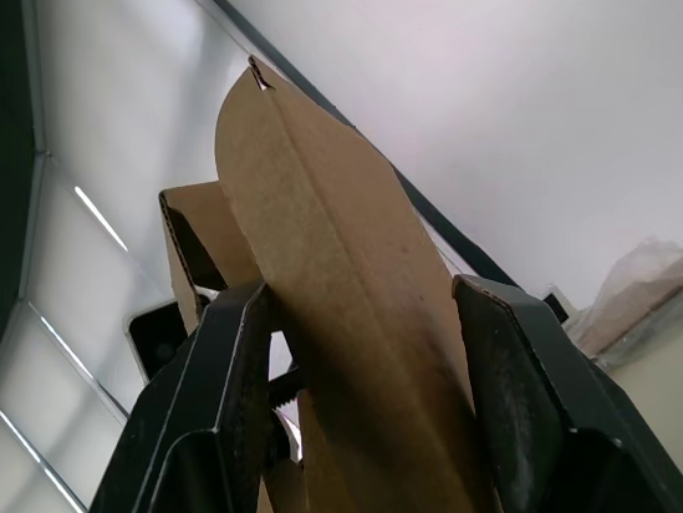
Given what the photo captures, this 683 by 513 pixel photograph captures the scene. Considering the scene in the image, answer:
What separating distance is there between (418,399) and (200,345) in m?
0.034

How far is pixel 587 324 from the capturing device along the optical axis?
621 mm

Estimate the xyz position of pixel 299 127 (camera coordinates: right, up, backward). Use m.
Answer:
(-0.008, 0.025, -0.096)

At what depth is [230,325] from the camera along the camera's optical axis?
0.075 metres

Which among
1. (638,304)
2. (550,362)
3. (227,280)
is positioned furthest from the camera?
(638,304)

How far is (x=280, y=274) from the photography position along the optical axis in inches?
3.65

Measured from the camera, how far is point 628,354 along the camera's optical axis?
21.73 inches

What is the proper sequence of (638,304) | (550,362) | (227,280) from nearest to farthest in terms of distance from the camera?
1. (550,362)
2. (227,280)
3. (638,304)

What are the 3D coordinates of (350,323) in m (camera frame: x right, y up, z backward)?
(0.001, -0.011, -0.082)

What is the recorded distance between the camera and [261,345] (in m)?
0.085

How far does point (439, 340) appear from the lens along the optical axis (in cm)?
9.3

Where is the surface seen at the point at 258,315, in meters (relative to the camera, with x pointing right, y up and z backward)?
(-0.014, -0.010, -0.084)

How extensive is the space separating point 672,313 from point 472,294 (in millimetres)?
579

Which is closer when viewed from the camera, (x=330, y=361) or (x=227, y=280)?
(x=330, y=361)

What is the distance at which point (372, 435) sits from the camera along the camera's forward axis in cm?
8.0

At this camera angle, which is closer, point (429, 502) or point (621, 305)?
point (429, 502)

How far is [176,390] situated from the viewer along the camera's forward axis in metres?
0.065

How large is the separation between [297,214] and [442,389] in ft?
0.131

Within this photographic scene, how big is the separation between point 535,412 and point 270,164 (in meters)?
0.063

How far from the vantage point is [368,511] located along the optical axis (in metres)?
0.082

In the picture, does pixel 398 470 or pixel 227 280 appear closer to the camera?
pixel 398 470

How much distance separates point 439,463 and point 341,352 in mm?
23

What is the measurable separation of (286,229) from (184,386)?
0.120 ft
